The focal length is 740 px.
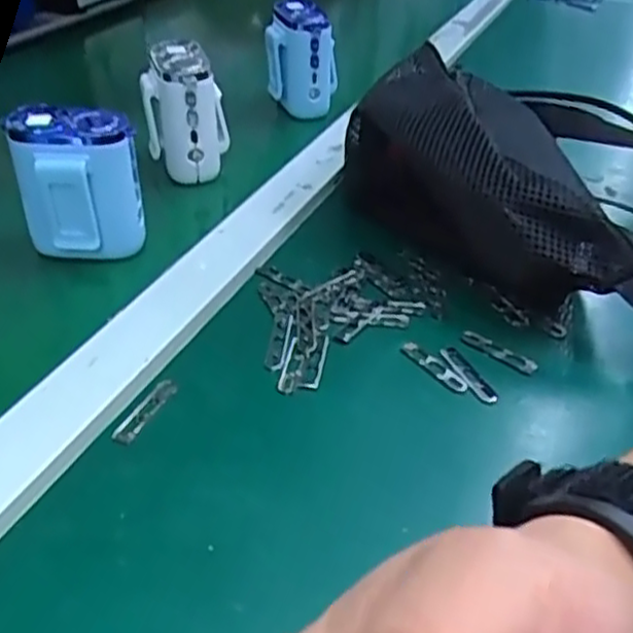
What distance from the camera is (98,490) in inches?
12.22

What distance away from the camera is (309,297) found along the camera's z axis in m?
0.424

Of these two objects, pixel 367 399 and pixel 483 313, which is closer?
pixel 367 399

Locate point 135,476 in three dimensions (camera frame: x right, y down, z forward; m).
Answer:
(-0.078, 0.069, 0.319)

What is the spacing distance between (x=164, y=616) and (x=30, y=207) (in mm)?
267

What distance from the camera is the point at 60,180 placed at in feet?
1.368

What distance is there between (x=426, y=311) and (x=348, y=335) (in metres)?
0.050

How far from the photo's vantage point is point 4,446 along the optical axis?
32.5 centimetres

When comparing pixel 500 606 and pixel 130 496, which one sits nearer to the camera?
pixel 500 606

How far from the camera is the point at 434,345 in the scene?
0.390m

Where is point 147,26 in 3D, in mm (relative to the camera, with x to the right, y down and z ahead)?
(-221, -380, 985)

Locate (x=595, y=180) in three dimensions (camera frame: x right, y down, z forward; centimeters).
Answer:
(21.2, -10.3, 56.1)

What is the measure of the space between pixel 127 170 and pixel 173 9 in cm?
66.1

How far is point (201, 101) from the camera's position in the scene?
51.6cm

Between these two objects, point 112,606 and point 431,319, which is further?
point 431,319

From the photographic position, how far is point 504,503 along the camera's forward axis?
0.629ft

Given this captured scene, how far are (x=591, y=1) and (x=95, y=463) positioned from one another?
38.01 inches

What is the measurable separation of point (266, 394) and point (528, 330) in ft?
0.489

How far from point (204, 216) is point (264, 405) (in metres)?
0.248

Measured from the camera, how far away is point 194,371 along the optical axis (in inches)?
14.84

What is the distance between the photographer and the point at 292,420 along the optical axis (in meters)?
0.347

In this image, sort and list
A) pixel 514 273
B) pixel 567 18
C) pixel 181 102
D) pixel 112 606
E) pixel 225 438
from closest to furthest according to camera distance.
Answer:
pixel 112 606, pixel 225 438, pixel 514 273, pixel 181 102, pixel 567 18

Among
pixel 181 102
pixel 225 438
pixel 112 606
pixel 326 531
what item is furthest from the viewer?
pixel 181 102
